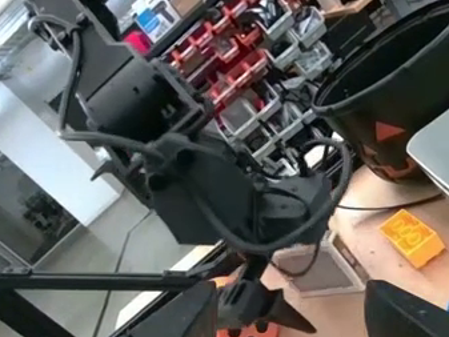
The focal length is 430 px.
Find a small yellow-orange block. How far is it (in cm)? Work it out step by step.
Position in the image: (411, 235)
Endpoints: (399, 251), (425, 224)
Size in the image = √((425 - 399)² + (251 - 224)²) = 37 px
True size ≈ 3.4 cm
Depth = focal length · true size / size in the image = 430 · 3.4 / 37 = 39.5 cm
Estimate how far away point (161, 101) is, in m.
0.331
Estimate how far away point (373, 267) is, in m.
0.434
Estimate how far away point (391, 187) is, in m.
0.519
